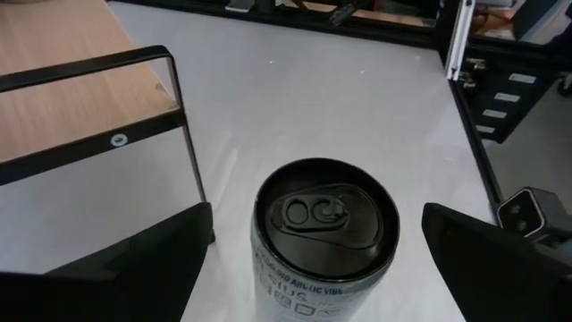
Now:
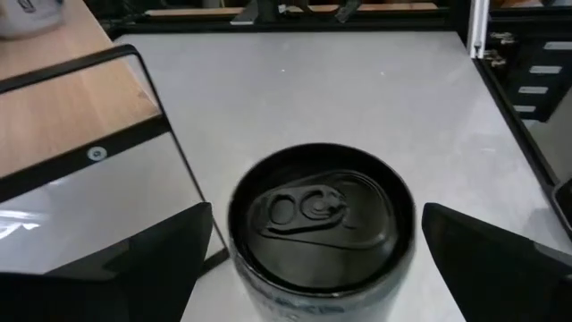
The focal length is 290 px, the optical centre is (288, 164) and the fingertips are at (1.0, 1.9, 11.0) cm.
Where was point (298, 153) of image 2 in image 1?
[308, 165]
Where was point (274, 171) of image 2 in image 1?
[288, 178]
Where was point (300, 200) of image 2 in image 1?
[312, 205]
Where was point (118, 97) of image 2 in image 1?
[136, 85]
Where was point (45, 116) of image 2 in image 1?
[66, 98]
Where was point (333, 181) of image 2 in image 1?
[338, 192]
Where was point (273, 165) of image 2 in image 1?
[287, 173]
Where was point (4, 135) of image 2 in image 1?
[26, 111]
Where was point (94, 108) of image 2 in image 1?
[113, 94]
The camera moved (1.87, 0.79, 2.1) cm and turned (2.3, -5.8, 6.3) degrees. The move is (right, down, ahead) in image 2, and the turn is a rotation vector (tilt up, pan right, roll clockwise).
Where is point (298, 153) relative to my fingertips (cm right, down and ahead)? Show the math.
Same point in image 1: (308, 165)
Lens distortion: small
Corrected for the turn = (308, 165) rotated by (-2.3, 5.8, -6.3) degrees = (338, 173)
Disparity in x = 338 − 298 = 40 px
Pixels from centre = 338 − 288 = 50 px
Depth = (focal length × move right − pixels from centre × move ahead) ÷ disparity = (290 × 1.87 − 50 × 2.1) ÷ 40 = (542.3 − 105) ÷ 40 = 437.3 ÷ 40 = 10.9 cm
Right of the camera = (x − centre x) × depth ÷ focal length = (298 − 288) × 10.9 ÷ 290 = 0.4 cm
Down from the camera = (y − centre y) × depth ÷ focal length = (153 − 164) × 10.9 ÷ 290 = -0.4 cm
Offset = (right, down, depth) − fingertips = (0.4, -0.4, 10.9) − (1.0, 1.9, 11.0) = (-0.6, -2.3, -0.1) cm
Is that point where the fingertips would close? no
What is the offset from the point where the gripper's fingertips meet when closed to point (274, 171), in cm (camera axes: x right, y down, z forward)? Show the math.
Same point in image 1: (288, 178)
Lens distortion: small
Corrected for the turn = (288, 178) rotated by (-2.3, 5.8, -6.3) degrees = (320, 188)
Disparity in x = 320 − 274 = 46 px
Pixels from centre = 320 − 288 = 32 px
Depth = (focal length × move right − pixels from centre × move ahead) ÷ disparity = (290 × 1.87 − 32 × 2.1) ÷ 46 = (542.3 − 67.2) ÷ 46 = 475.1 ÷ 46 = 10.3 cm
Right of the camera = (x − centre x) × depth ÷ focal length = (274 − 288) × 10.3 ÷ 290 = -0.5 cm
Down from the camera = (y − centre y) × depth ÷ focal length = (171 − 164) × 10.3 ÷ 290 = 0.2 cm
Offset = (right, down, depth) − fingertips = (-0.5, 0.2, 10.3) − (1.0, 1.9, 11.0) = (-1.5, -1.7, -0.7) cm
Is that point where the fingertips would close? maybe
